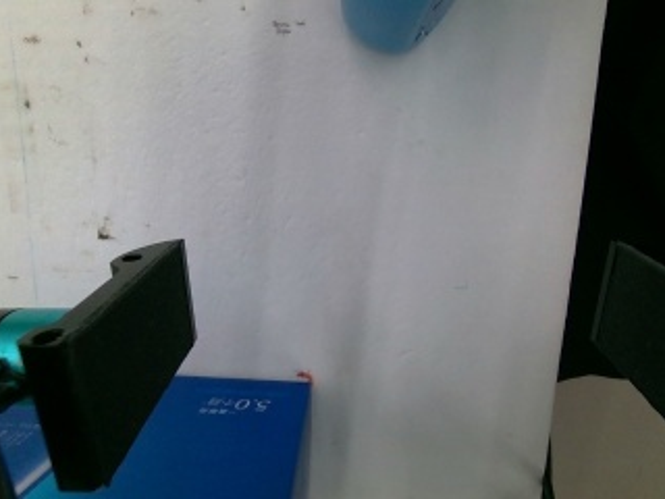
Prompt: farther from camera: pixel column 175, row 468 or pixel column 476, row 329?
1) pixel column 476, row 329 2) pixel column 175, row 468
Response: 1) pixel column 476, row 329

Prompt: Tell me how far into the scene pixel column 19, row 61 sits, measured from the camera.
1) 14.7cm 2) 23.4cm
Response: 2) 23.4cm

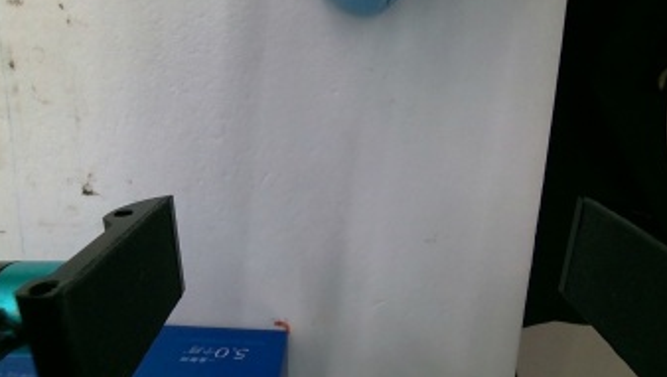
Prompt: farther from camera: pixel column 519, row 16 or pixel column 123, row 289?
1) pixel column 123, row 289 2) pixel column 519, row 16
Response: 2) pixel column 519, row 16

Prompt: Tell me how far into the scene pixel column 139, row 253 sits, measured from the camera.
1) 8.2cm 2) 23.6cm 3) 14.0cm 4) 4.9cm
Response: 1) 8.2cm

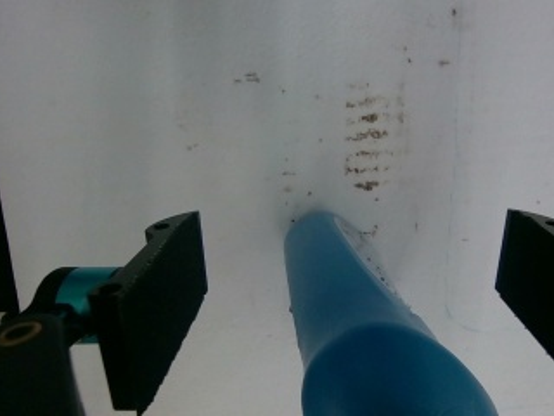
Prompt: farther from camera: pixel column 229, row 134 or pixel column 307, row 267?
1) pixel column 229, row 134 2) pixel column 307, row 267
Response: 1) pixel column 229, row 134

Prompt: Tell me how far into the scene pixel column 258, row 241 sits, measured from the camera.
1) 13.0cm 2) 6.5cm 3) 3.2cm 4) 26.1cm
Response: 4) 26.1cm

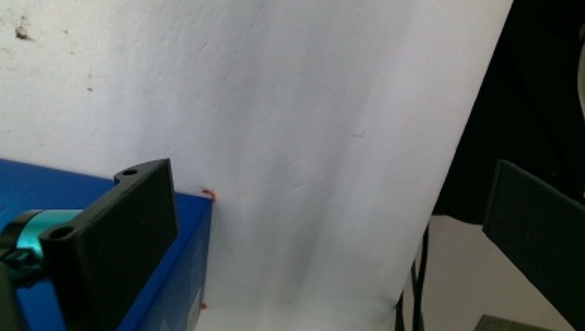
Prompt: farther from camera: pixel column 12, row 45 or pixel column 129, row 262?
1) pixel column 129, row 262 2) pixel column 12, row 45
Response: 2) pixel column 12, row 45

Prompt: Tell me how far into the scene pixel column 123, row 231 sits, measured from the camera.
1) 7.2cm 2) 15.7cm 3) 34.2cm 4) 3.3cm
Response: 1) 7.2cm

